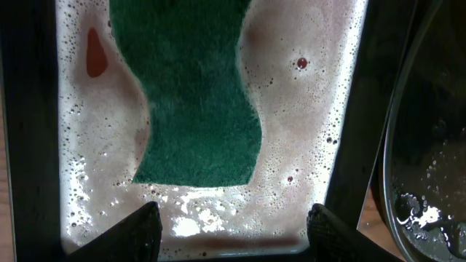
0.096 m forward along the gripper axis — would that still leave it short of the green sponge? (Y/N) N
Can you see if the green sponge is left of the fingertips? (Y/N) Y
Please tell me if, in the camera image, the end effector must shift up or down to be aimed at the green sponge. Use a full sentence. To point straight at the green sponge, the robot's hand shifts in its camera picture up.
